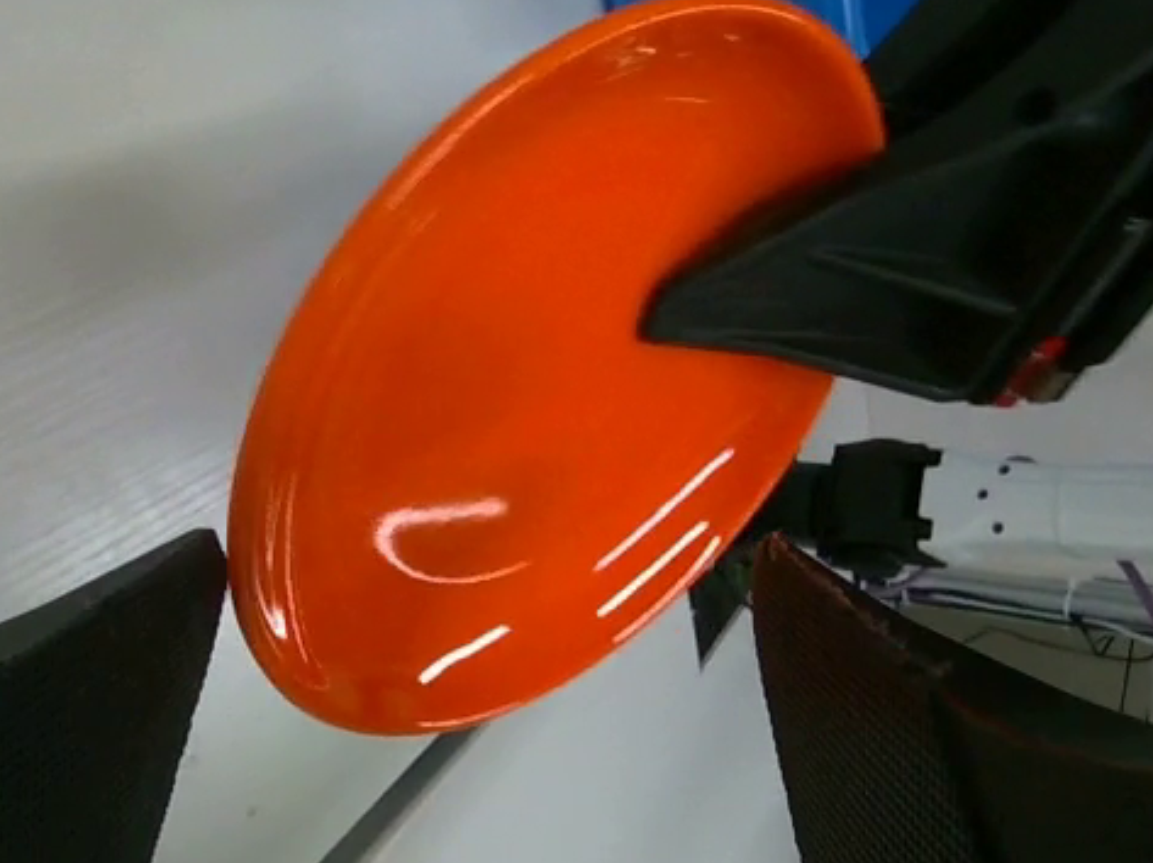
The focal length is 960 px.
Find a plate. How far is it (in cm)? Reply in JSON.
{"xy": [483, 481], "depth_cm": 18.6}
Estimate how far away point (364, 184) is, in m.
0.40
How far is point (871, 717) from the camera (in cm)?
9.7
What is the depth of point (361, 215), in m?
0.12
